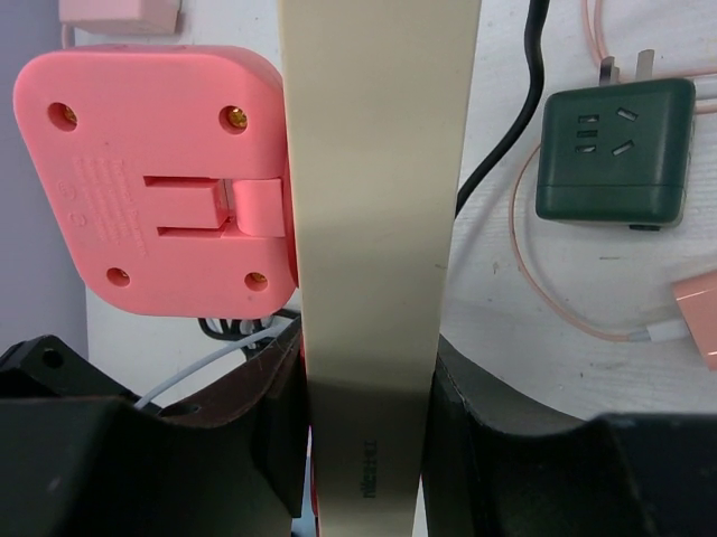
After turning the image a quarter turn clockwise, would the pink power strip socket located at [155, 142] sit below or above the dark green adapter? Above.
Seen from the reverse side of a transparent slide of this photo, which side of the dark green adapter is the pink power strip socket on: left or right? Right.
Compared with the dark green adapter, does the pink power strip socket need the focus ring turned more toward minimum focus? Yes.
